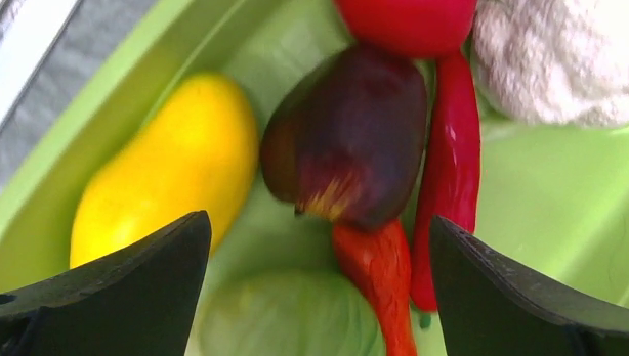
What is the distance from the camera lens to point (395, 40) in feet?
0.64

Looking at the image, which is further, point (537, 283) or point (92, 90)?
point (92, 90)

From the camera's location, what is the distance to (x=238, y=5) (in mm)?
195

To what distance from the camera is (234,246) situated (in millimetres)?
248

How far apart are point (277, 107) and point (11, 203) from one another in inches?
4.51

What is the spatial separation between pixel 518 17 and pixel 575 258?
0.539 feet

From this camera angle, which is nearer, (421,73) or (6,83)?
(421,73)

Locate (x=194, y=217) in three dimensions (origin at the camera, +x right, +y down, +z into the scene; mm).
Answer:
(-37, 12, 139)

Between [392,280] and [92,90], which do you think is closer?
[92,90]

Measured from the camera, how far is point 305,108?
0.625ft

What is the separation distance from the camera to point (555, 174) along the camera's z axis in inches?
10.48

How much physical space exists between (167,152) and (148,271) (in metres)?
0.09

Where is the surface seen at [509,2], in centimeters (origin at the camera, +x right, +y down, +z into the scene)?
(9.1, -8.2, 19.9)

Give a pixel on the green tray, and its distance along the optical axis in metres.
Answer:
[571,189], 0.269 metres

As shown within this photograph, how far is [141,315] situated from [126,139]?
0.360 feet

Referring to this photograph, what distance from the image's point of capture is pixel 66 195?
179 millimetres

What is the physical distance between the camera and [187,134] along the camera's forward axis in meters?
0.19

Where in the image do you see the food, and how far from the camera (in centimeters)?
(349, 134), 18.1 centimeters

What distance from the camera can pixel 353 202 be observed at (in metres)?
0.18
